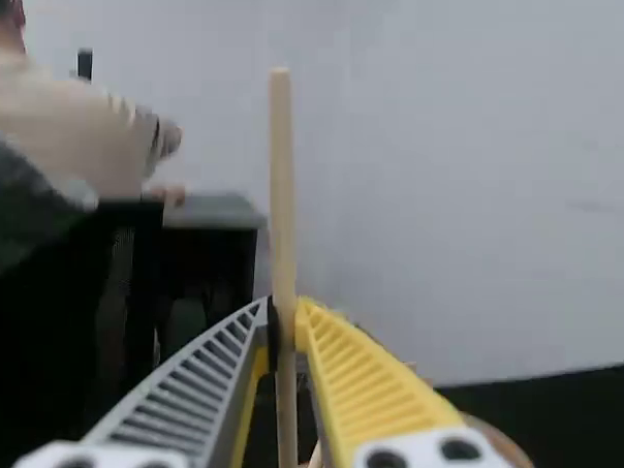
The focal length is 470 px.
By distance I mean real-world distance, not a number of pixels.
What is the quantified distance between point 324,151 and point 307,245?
310mm

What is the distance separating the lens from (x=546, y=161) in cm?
78.9

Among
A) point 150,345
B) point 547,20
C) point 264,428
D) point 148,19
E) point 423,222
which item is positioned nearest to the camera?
point 264,428

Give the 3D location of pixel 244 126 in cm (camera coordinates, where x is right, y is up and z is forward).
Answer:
(-21.6, 34.2, 148.6)

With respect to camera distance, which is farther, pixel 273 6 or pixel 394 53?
pixel 273 6

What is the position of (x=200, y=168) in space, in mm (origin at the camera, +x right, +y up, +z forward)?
(-357, 209, 1501)

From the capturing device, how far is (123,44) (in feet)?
4.568

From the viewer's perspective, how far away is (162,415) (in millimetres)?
85

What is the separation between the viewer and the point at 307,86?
145.8cm

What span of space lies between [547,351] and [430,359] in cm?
31.1

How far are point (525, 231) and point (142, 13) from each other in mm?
1222

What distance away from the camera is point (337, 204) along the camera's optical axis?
145.8 centimetres

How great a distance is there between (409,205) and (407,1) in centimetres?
49.1

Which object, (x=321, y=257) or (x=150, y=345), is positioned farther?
(x=321, y=257)

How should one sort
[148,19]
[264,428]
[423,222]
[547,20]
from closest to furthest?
[264,428]
[547,20]
[423,222]
[148,19]

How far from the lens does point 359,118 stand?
1334 millimetres

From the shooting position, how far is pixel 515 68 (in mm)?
846

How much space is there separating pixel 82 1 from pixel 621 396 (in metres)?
1.573

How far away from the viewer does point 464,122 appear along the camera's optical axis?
0.958m

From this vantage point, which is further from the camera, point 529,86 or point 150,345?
point 529,86

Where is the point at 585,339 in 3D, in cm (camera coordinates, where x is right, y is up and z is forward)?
(41.8, -16.1, 73.1)

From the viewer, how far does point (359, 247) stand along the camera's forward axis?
1340mm

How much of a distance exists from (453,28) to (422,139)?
0.784 ft
